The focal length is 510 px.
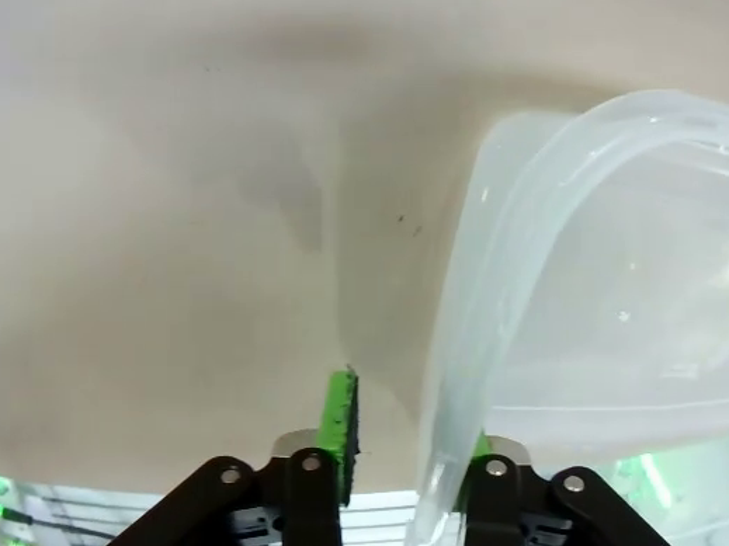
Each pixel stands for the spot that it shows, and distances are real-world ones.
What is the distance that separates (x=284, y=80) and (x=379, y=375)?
130 millimetres

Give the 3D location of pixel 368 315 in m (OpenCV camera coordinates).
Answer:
(0.002, 0.017, 0.208)

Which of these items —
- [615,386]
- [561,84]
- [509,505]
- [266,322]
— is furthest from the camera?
[615,386]

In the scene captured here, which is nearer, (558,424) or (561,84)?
(561,84)

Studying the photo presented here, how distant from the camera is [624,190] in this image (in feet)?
0.636

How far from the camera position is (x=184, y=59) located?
0.156 meters

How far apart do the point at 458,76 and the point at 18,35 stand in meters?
0.163

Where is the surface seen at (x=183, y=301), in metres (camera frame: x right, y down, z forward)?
(-0.074, 0.011, 0.198)

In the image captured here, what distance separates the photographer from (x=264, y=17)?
15.3cm

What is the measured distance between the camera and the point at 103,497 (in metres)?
0.440

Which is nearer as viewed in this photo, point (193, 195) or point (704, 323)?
point (193, 195)

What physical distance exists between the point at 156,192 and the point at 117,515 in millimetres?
439

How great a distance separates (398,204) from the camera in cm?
18.7

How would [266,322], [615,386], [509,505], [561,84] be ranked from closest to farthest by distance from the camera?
1. [509,505]
2. [561,84]
3. [266,322]
4. [615,386]

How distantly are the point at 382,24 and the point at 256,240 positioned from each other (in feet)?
0.298

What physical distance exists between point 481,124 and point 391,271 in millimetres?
66

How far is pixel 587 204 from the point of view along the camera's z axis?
19.6 cm

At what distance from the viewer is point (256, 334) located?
0.208m

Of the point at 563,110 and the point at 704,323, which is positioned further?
the point at 704,323

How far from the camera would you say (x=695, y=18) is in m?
0.158

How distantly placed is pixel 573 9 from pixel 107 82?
0.554ft

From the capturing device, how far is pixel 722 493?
35.1 centimetres

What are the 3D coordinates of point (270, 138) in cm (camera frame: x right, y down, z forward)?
(-3.3, -4.7, 17.2)
